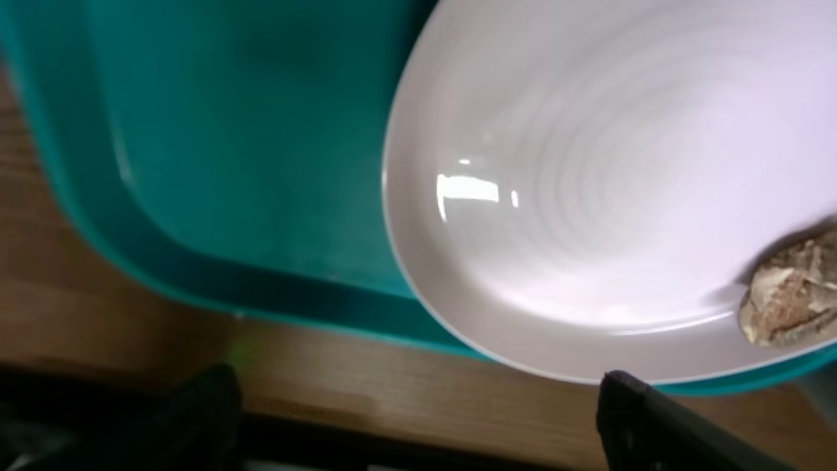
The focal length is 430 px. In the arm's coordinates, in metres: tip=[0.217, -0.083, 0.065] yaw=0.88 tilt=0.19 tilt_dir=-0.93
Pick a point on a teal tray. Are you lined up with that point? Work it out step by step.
Teal tray: pixel (207, 102)
Going straight down, the gripper lands at: (426, 220)
Offset right in the picture ≈ -0.073 m
Offset up in the picture ≈ 0.036 m
Picture right, in the arm's axes = (cos(yaw), sin(yaw)) = (cos(0.88), sin(0.88)) = (0.637, 0.771)
Picture up, in the arm's axes = (-sin(yaw), cos(yaw)) = (-0.771, 0.637)
Move = offset right × picture right + offset up × picture up = -0.073 × (0.637, 0.771) + 0.036 × (-0.771, 0.637) = (-0.074, -0.033) m
Target = tip + move = (0.217, -0.083) + (-0.074, -0.033) = (0.143, -0.116) m
Distance to move = √((-0.074)² + (-0.033)²) = 0.081 m
Lined up (within 0.02 m)? 0.081 ≥ 0.02, so no
